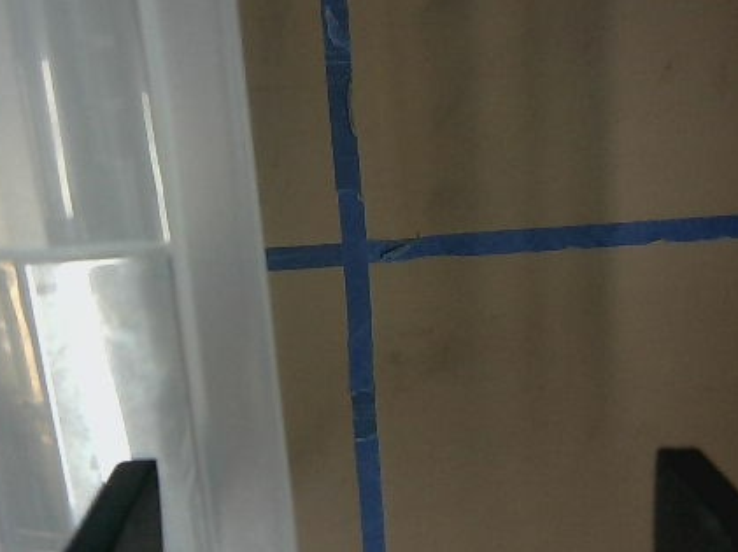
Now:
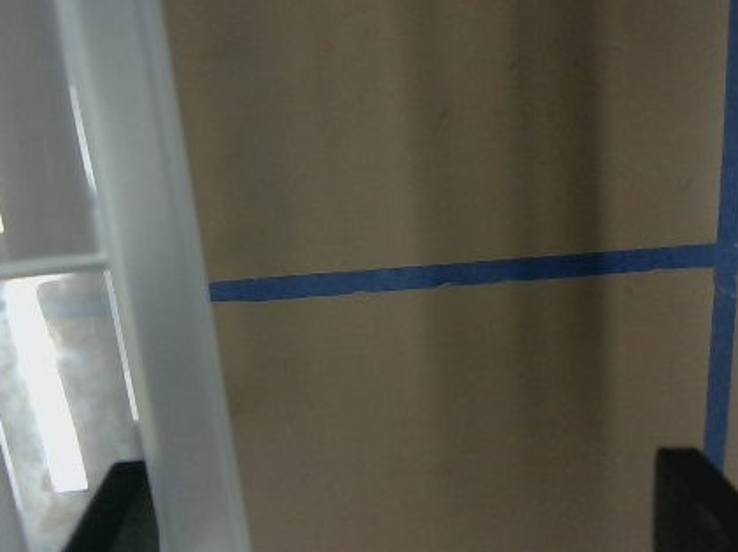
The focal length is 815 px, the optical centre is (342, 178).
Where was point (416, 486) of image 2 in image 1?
[614, 449]
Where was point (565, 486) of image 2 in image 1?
out of view
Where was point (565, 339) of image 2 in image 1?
out of view
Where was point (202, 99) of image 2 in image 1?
[425, 49]
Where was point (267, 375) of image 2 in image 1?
[472, 333]
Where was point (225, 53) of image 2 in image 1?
[451, 3]
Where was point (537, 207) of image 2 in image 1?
out of view
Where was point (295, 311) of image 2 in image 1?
[504, 267]
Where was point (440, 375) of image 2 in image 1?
[647, 335]
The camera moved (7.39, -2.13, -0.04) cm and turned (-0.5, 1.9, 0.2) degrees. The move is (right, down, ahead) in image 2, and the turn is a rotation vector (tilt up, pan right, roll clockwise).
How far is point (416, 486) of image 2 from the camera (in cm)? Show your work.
In image 1: (614, 449)
Lens distortion: small
Corrected for the turn = (614, 449) rotated by (0.5, -1.9, -0.2) degrees = (584, 437)
Parallax in x = 584 - 416 = 168 px
Pixels from centre = 584 - 342 = 242 px
Depth = (focal length * move right - pixels from centre * move ahead) / parallax = (815 * 7.39 - 242 * (-0.04)) / 168 = (6022.85 - (-9.68)) / 168 = 6032.53 / 168 = 35.9 cm
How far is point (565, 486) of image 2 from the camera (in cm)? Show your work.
In image 1: out of view, so can't triangulate
Depth: about 35.8 cm
